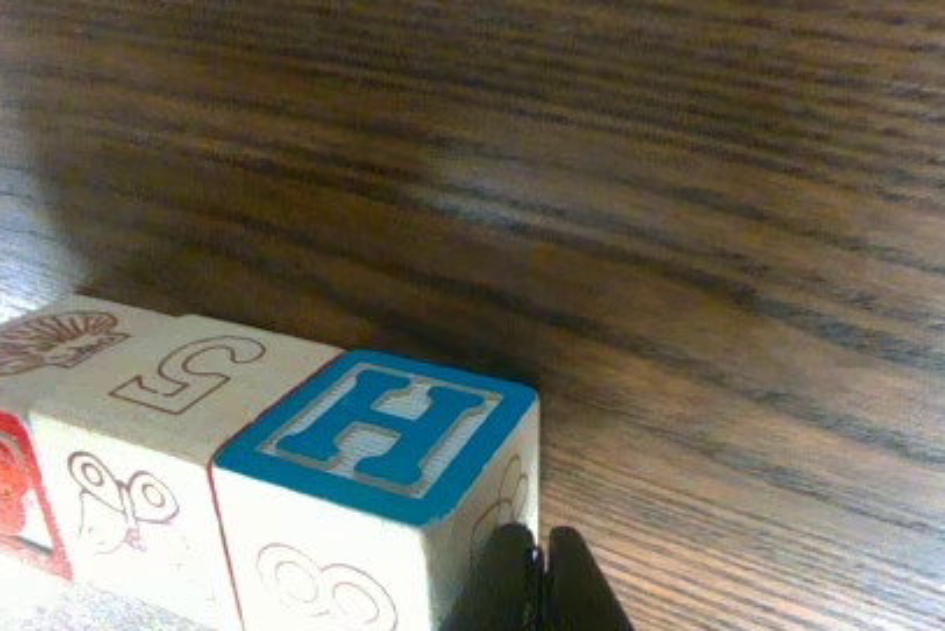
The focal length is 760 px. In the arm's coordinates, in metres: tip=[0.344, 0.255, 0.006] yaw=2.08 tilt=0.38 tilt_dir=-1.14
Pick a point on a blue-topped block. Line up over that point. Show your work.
Blue-topped block: at (382, 438)
Spot straight below the gripper: (570, 496)
Error right in the picture: about -0.017 m
Error up in the picture: about 0.016 m
Picture right, in the arm's axes = (cos(yaw), sin(yaw)) = (cos(2.08), sin(2.08)) = (-0.487, 0.873)
Picture up, in the arm's axes = (-sin(yaw), cos(yaw)) = (-0.873, -0.487)
Move = error right * picture right + error up * picture up = -0.017 * (-0.487, 0.873) + 0.016 * (-0.873, -0.487) = (-0.006, -0.023) m
Target = tip + move = (0.344, 0.255) + (-0.006, -0.023) = (0.338, 0.232) m
Length of the move = sqrt((-0.006)^2 + (-0.023)^2) = 0.024 m
Lined up before moving (within 0.02 m)? 0.024 >= 0.02, so no
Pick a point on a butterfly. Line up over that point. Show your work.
Butterfly: at (133, 501)
Spot straight below the gripper: (570, 496)
Error right in the picture: about -0.047 m
Error up in the picture: about 0.007 m
Picture right, in the arm's axes = (cos(yaw), sin(yaw)) = (cos(2.08), sin(2.08)) = (-0.487, 0.873)
Picture up, in the arm's axes = (-sin(yaw), cos(yaw)) = (-0.873, -0.487)
Move = error right * picture right + error up * picture up = -0.047 * (-0.487, 0.873) + 0.007 * (-0.873, -0.487) = (0.017, -0.044) m
Target = tip + move = (0.344, 0.255) + (0.017, -0.044) = (0.361, 0.211) m
Length of the move = sqrt(0.017^2 + (-0.044)^2) = 0.047 m
Lined up before moving (within 0.02 m)? 0.047 >= 0.02, so no
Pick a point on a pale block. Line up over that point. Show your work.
Pale block: at (133, 427)
Spot straight below the gripper: (570, 496)
Error right in the picture: about -0.049 m
Error up in the picture: about 0.016 m
Picture right, in the arm's axes = (cos(yaw), sin(yaw)) = (cos(2.08), sin(2.08)) = (-0.487, 0.873)
Picture up, in the arm's axes = (-sin(yaw), cos(yaw)) = (-0.873, -0.487)
Move = error right * picture right + error up * picture up = -0.049 * (-0.487, 0.873) + 0.016 * (-0.873, -0.487) = (0.010, -0.051) m
Target = tip + move = (0.344, 0.255) + (0.010, -0.051) = (0.354, 0.204) m
Length of the move = sqrt(0.010^2 + (-0.051)^2) = 0.052 m
Lined up before moving (within 0.02 m)? 0.052 >= 0.02, so no
